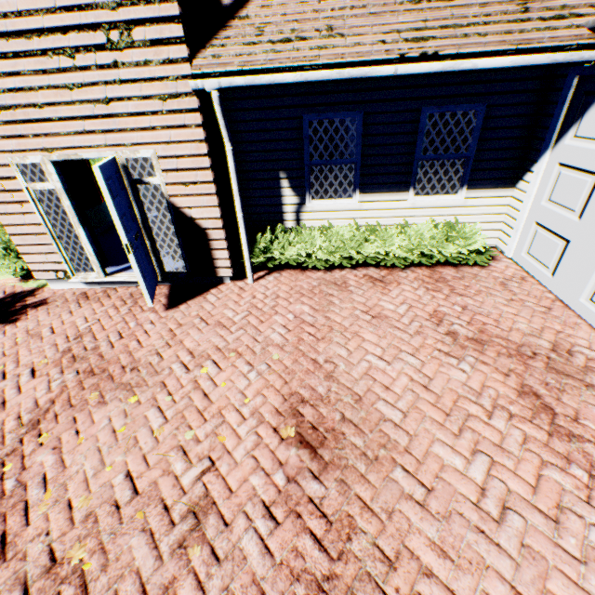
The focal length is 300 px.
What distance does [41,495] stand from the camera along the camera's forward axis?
2.82 metres

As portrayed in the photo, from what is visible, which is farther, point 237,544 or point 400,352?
point 400,352

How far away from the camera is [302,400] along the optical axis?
3.49 m

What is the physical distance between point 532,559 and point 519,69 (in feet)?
16.4

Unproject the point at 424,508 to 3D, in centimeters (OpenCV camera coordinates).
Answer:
(107, 177, 250)

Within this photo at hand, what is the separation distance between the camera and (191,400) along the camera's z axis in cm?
361

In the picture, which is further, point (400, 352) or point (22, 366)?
point (22, 366)

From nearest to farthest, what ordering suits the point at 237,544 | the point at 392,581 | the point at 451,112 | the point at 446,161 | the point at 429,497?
the point at 392,581, the point at 237,544, the point at 429,497, the point at 451,112, the point at 446,161

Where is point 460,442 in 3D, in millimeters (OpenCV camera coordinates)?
(1608, 1434, 2932)

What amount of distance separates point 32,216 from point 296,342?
5.31m

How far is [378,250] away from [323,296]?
1.44 m

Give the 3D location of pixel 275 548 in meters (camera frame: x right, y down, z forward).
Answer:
(-0.17, 1.98, 2.35)

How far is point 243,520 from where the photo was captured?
2.52 meters

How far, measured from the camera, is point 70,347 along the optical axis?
4656 mm

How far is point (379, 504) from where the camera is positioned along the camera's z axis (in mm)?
2545

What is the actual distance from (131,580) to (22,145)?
601 centimetres

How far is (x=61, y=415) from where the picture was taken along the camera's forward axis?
357cm

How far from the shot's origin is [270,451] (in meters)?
3.01

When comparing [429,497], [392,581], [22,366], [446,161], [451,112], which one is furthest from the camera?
[446,161]

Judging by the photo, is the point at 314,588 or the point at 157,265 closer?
the point at 314,588

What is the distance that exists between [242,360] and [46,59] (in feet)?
16.1

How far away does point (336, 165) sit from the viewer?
18.4ft

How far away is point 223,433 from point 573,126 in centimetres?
632
